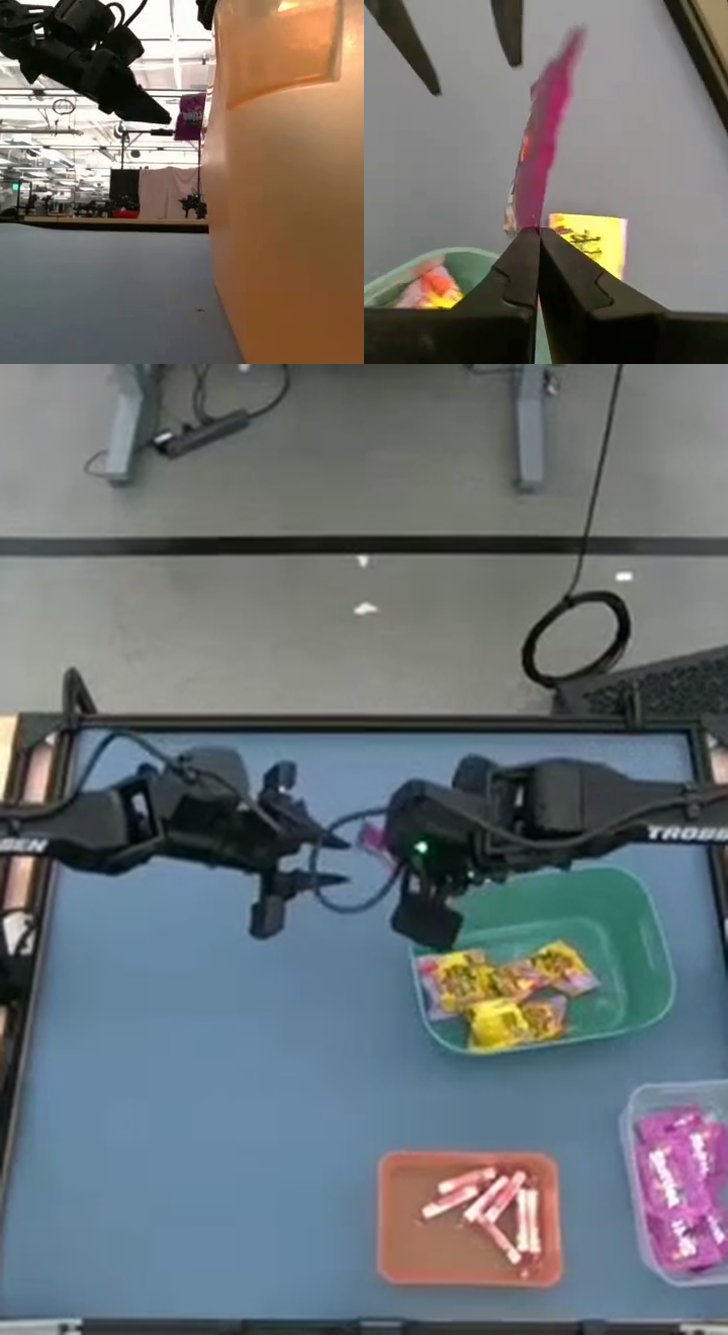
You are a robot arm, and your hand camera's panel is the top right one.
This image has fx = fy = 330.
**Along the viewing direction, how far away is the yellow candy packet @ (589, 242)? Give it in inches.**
I'd say 12.2 inches.

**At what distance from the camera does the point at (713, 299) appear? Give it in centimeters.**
The camera is 34.2 centimeters from the point at (713, 299).

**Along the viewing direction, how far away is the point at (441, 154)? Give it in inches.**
11.7 inches from the camera.

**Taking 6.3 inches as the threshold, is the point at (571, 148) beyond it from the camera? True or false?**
true

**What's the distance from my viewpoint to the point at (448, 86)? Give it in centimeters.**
Roughly 30.7 centimeters.

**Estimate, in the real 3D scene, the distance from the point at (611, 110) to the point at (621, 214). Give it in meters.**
0.106 meters or so.

